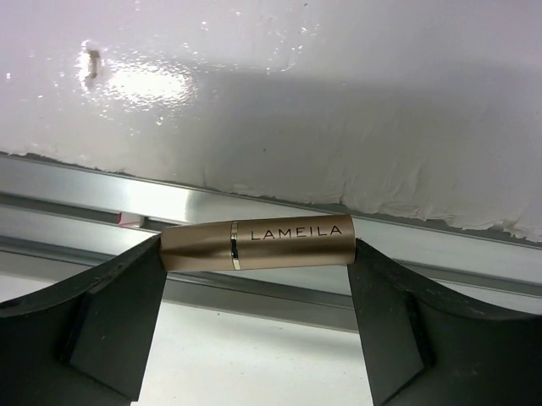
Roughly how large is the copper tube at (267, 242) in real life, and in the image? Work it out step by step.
Physical size ~ 7.6 cm
Edges: (161, 249), (354, 238)
Size in the image = sqrt((354 - 161)**2 + (249 - 238)**2) = 193 px
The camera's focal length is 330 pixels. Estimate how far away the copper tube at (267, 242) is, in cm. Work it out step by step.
Distance from the camera = focal length * physical size / size in the image = 330 * 7.6 / 193 = 13.0 cm
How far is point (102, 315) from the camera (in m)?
0.089
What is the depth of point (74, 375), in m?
0.077
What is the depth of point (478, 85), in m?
0.108
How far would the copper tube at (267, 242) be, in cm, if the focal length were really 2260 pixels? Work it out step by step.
Distance from the camera = focal length * physical size / size in the image = 2260 * 7.6 / 193 = 89.0 cm
